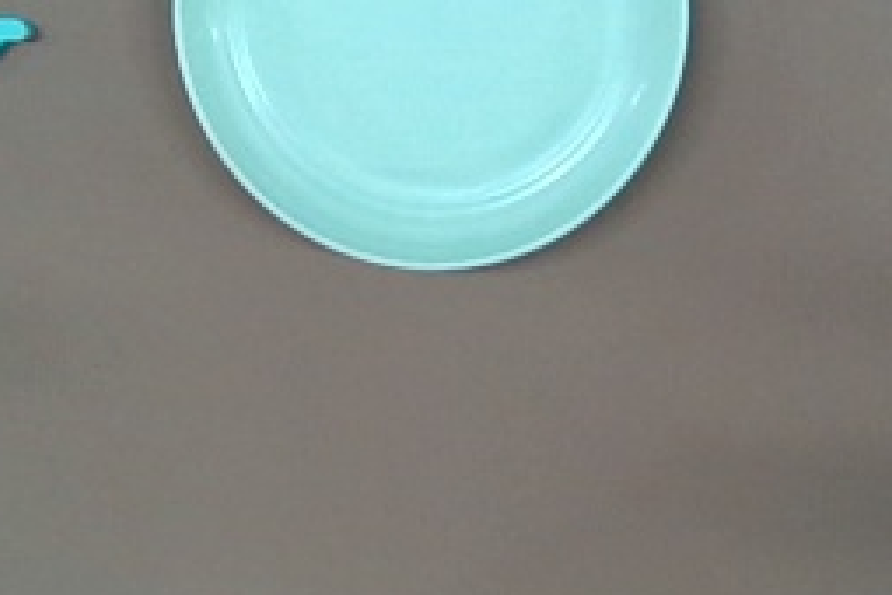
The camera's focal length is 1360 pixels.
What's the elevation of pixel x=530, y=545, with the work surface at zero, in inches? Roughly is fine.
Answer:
0 inches
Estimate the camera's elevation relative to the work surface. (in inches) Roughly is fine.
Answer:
22 inches
